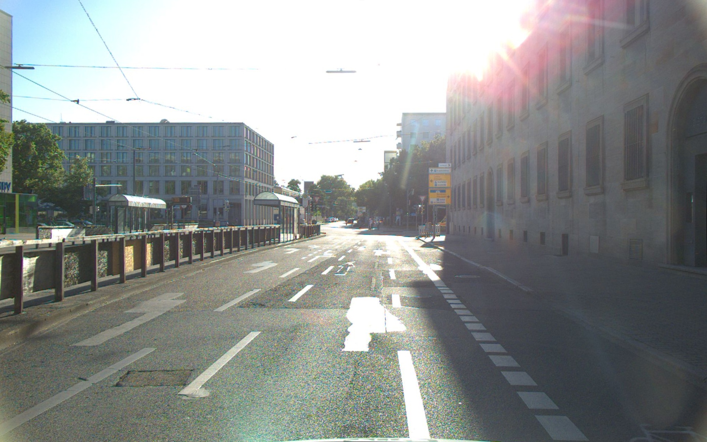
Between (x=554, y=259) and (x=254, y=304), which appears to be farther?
(x=554, y=259)

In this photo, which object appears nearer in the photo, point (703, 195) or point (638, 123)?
point (703, 195)

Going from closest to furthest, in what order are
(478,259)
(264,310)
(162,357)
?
(162,357), (264,310), (478,259)

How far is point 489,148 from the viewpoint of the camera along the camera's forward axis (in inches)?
1598

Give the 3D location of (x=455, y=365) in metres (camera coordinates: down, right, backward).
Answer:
(1.53, 1.05, -6.46)

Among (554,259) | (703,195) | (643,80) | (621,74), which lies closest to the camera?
(703,195)

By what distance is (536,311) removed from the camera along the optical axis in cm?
1059

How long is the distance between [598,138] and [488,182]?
20.8 m

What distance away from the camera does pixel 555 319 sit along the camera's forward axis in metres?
9.55

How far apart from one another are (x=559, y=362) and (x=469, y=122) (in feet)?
148

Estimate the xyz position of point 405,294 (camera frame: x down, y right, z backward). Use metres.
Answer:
(1.56, 1.00, -12.70)

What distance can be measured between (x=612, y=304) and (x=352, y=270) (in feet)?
29.7

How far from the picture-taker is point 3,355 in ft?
22.1

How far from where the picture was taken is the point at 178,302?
36.0 ft

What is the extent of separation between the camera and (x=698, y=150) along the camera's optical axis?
14236 mm

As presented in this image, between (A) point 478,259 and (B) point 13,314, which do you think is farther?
(A) point 478,259

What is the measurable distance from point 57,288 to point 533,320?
7.92 m

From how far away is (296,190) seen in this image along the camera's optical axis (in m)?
45.8

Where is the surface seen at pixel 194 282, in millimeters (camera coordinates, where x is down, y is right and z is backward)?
(1532, -4089, -14711)

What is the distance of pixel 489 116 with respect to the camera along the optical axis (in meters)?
41.1

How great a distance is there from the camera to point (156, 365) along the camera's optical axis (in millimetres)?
6325

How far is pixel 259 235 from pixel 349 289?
57.0 ft

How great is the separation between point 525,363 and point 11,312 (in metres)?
7.68
